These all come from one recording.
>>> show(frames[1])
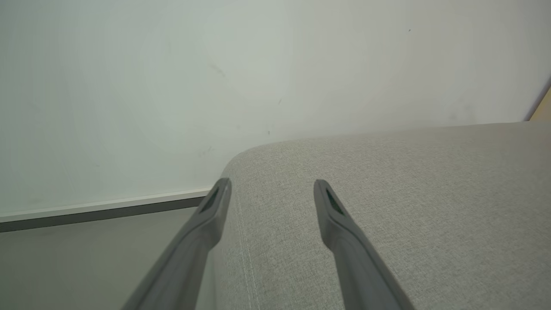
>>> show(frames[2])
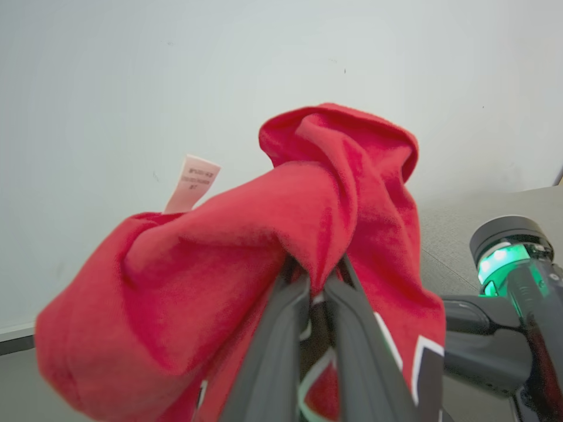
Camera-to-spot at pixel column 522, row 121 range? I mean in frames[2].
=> roughly 101.7 cm
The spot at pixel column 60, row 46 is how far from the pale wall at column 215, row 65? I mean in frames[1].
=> roughly 31.9 cm
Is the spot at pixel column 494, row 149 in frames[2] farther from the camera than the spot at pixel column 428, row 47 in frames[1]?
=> yes
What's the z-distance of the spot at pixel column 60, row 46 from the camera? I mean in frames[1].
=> roughly 41.0 cm
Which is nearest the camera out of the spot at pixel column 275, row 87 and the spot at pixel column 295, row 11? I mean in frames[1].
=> the spot at pixel column 295, row 11
